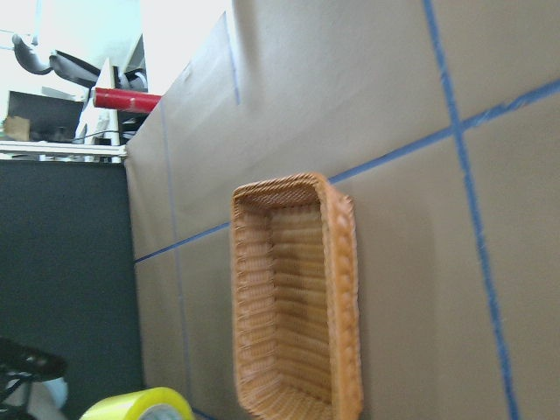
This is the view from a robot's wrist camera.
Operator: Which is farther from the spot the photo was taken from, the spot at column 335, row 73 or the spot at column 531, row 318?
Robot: the spot at column 335, row 73
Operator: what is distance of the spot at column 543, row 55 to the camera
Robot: about 0.331 metres
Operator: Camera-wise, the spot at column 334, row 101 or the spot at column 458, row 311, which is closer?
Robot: the spot at column 458, row 311
